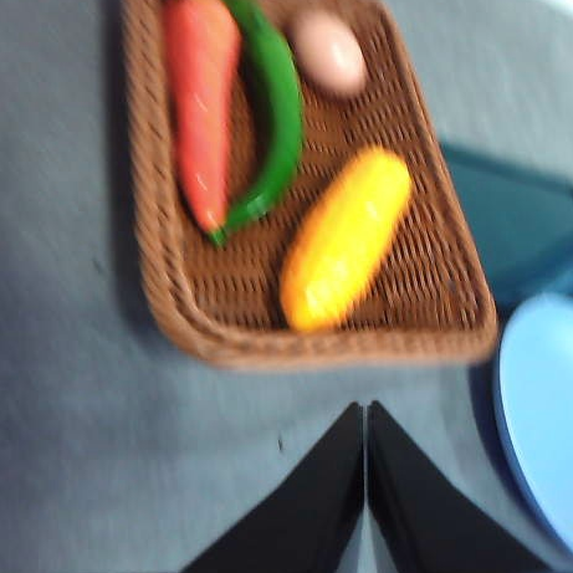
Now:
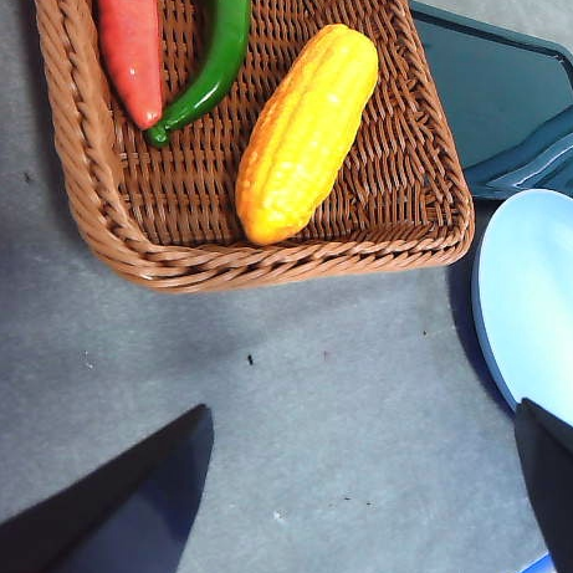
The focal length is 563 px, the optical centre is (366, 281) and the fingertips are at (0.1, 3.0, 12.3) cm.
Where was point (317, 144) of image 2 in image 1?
[355, 246]
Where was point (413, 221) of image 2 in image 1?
[438, 317]
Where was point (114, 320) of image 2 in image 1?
[158, 396]
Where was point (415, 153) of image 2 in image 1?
[441, 258]
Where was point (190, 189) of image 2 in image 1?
[238, 282]
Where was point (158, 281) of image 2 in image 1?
[212, 355]
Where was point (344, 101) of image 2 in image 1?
[379, 212]
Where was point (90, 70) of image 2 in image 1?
[170, 176]
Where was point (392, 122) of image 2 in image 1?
[419, 231]
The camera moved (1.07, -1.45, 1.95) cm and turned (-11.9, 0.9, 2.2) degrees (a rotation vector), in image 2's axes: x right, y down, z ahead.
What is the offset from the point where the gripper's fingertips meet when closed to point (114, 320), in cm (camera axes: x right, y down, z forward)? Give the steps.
Same point in image 1: (158, 396)
Lens distortion: small
Corrected for the turn = (158, 396) rotated by (11.9, -0.9, -2.2) degrees = (155, 286)
Disparity in x = 155 - 114 = 41 px
Pixels from centre = 155 - 366 = -211 px
Depth = (focal length · move right - pixels from centre · move ahead) / disparity = (563 · 1.07 - (-211) · 1.95) / 41 = (602.41 - (-411.45)) / 41 = 1013.86 / 41 = 24.7 cm
Right of the camera = (x - centre x) · depth / focal length = (114 - 366) · 24.7 / 563 = -11.1 cm
Down from the camera = (y - centre y) · depth / focal length = (320 - 281) · 24.7 / 563 = 1.7 cm
Offset = (right, down, depth) - fingertips = (-11.1, 1.7, 24.7) - (0.1, 3.0, 12.3) = (-11.2, -1.3, 12.4) cm
Between the fingers? no
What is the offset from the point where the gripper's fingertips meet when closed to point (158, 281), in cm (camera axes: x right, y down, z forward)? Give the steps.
Same point in image 1: (212, 355)
Lens distortion: small
Corrected for the turn = (212, 355) rotated by (11.9, -0.9, -2.2) degrees = (204, 244)
Disparity in x = 204 - 158 = 46 px
Pixels from centre = 204 - 366 = -162 px
Depth = (focal length · move right - pixels from centre · move ahead) / disparity = (563 · 1.07 - (-162) · 1.95) / 46 = (602.41 - (-315.9)) / 46 = 918.31 / 46 = 20.0 cm
Right of the camera = (x - centre x) · depth / focal length = (158 - 366) · 20.0 / 563 = -7.4 cm
Down from the camera = (y - centre y) · depth / focal length = (281 - 281) · 20.0 / 563 = 0.0 cm
Offset = (right, down, depth) - fingertips = (-7.4, 0.0, 20.0) - (0.1, 3.0, 12.3) = (-7.5, -3.0, 7.7) cm
Between the fingers? no
